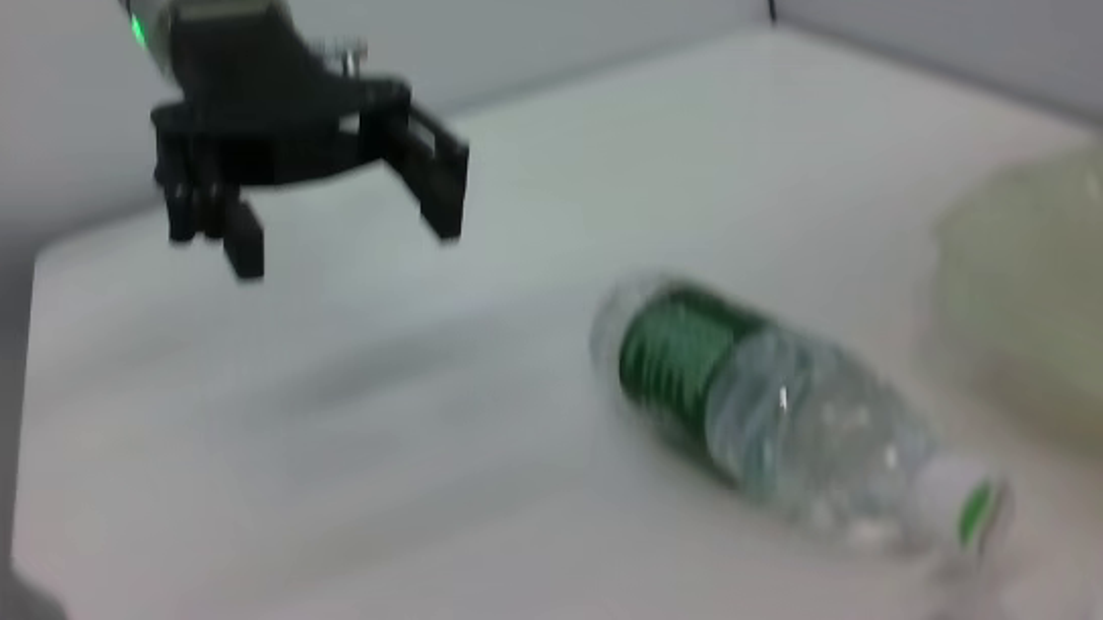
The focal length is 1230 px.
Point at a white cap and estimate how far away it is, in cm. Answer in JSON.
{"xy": [961, 503], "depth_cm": 37.7}
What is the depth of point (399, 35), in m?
0.915
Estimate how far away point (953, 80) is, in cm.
79.9
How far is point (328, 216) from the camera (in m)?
0.806
